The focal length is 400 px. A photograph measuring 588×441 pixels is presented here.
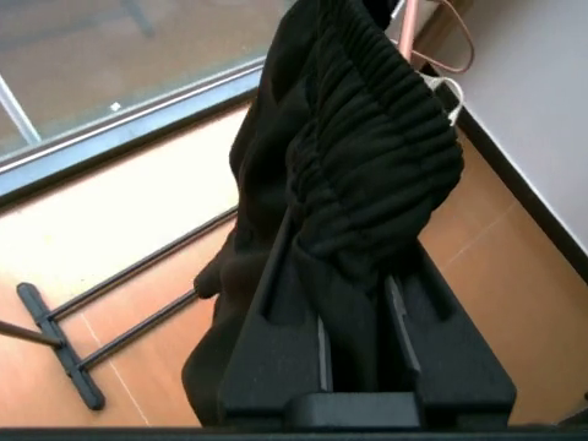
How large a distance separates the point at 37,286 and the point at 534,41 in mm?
1743

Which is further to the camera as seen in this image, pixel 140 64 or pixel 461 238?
pixel 461 238

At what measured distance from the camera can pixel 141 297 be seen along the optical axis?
1200 mm

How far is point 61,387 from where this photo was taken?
1070 mm

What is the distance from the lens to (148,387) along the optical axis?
111.8 centimetres

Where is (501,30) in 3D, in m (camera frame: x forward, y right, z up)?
(1.395, 0.747, 0.686)

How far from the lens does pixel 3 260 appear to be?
1.15 metres

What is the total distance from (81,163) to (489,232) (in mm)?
1522

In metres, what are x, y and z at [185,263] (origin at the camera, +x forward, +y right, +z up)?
(1.266, -0.337, -0.136)

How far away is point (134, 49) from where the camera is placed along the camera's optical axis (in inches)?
44.48

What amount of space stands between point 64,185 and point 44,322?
1.392 ft

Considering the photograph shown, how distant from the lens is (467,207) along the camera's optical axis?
1.63m

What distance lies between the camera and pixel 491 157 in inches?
66.60

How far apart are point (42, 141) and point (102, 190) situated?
0.21 m

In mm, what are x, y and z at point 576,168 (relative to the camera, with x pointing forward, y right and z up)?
(1421, 1044, 193)

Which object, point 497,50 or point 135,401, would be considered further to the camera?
point 497,50

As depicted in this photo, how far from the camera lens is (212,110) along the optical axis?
1467mm

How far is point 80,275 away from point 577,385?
5.772 feet

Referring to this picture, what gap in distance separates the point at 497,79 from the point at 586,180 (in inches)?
19.71

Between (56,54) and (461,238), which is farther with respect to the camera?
(461,238)

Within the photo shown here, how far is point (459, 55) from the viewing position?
1569mm
